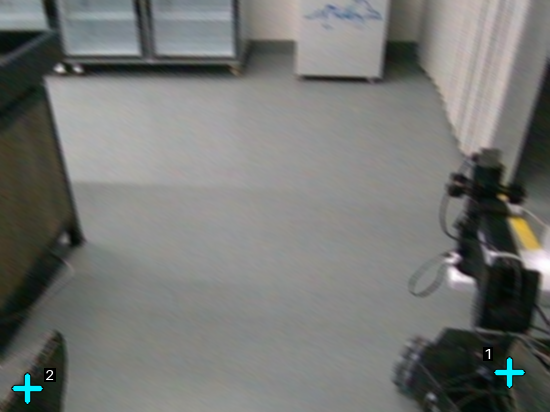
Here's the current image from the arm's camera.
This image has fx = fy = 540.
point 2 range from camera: 8 centimetres
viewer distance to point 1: 10 centimetres
